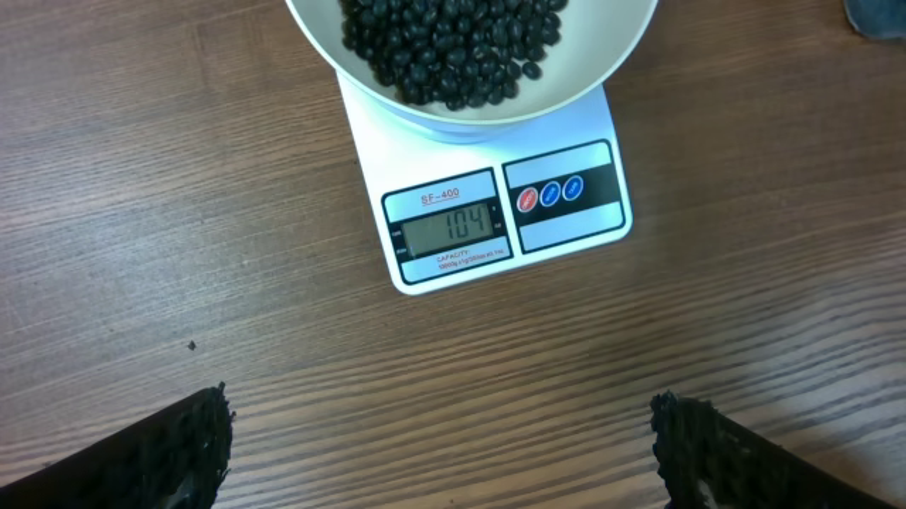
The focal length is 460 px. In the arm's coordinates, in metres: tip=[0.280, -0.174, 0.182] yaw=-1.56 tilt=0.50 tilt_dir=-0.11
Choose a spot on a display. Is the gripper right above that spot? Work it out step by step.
Display: at (455, 226)
Spot straight below the gripper: (432, 321)
Gap right in the image ≈ 0.013 m
Gap up in the image ≈ 0.057 m
Image right, in the arm's axes = (cos(yaw), sin(yaw)) = (cos(-1.56), sin(-1.56)) = (0.011, -1.000)
Image up, in the arm's axes = (-sin(yaw), cos(yaw)) = (1.000, 0.011)
Move = gap right × image right + gap up × image up = 0.013 × (0.011, -1.000) + 0.057 × (1.000, 0.011) = (0.057, -0.012) m
New position = tip + move = (0.280, -0.174) + (0.057, -0.012) = (0.337, -0.186) m
Length of the move = √(0.057² + (-0.012)²) = 0.058 m
Lined up (within 0.02 m)? 0.058 ≥ 0.02, so no
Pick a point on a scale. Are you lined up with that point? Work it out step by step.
Scale: at (489, 205)
Spot straight below the gripper: (432, 321)
Gap right in the image ≈ 0.032 m
Gap up in the image ≈ 0.070 m
Image right, in the arm's axes = (cos(yaw), sin(yaw)) = (cos(-1.56), sin(-1.56)) = (0.011, -1.000)
Image up, in the arm's axes = (-sin(yaw), cos(yaw)) = (1.000, 0.011)
Move = gap right × image right + gap up × image up = 0.032 × (0.011, -1.000) + 0.070 × (1.000, 0.011) = (0.070, -0.031) m
New position = tip + move = (0.280, -0.174) + (0.070, -0.031) = (0.350, -0.205) m
Length of the move = √(0.070² + (-0.031)²) = 0.077 m
Lined up (within 0.02 m)? 0.077 ≥ 0.02, so no
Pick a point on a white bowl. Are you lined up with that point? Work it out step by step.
White bowl: at (605, 23)
Spot straight below the gripper: (432, 321)
Gap right in the image ≈ 0.081 m
Gap up in the image ≈ 0.152 m
Image right, in the arm's axes = (cos(yaw), sin(yaw)) = (cos(-1.56), sin(-1.56)) = (0.011, -1.000)
Image up, in the arm's axes = (-sin(yaw), cos(yaw)) = (1.000, 0.011)
Move = gap right × image right + gap up × image up = 0.081 × (0.011, -1.000) + 0.152 × (1.000, 0.011) = (0.153, -0.079) m
New position = tip + move = (0.280, -0.174) + (0.153, -0.079) = (0.433, -0.253) m
Length of the move = √(0.153² + (-0.079)²) = 0.172 m
Lined up (within 0.02 m)? 0.172 ≥ 0.02, so no
